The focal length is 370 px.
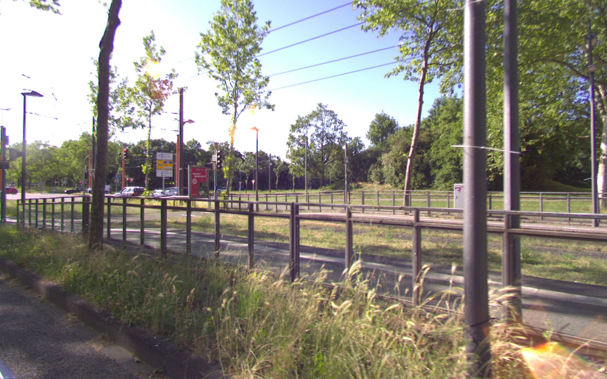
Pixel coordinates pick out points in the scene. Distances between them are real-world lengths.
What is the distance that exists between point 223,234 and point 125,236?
3055 millimetres

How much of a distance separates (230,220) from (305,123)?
36.2m

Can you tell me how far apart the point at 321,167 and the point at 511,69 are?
4547 cm

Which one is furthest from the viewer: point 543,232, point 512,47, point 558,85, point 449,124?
point 449,124

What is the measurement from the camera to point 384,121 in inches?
2427

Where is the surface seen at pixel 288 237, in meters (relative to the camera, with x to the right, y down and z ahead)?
(-0.43, 1.32, 10.66)

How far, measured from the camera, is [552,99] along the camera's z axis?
27.2 meters

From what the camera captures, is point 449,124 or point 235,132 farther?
point 449,124

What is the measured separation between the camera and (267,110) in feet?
78.2

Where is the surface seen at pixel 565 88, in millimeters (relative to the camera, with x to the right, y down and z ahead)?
(17748, -6685, 25915)

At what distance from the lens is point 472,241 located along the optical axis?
10093mm

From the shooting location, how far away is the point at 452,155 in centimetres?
3613

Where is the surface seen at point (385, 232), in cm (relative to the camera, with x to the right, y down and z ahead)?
(250, 129, 1166)

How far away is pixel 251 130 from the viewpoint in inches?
772

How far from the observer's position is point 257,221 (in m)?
15.6

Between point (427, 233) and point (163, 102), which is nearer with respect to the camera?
point (427, 233)

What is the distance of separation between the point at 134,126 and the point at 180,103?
11.7m

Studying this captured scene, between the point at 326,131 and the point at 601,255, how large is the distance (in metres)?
44.7

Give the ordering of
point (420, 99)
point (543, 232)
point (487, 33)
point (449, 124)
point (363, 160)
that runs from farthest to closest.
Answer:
point (363, 160), point (449, 124), point (420, 99), point (543, 232), point (487, 33)

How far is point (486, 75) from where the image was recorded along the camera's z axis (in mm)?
2202

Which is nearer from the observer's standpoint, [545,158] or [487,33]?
[487,33]

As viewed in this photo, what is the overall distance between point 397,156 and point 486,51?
1519 inches

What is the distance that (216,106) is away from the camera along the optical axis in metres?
25.0
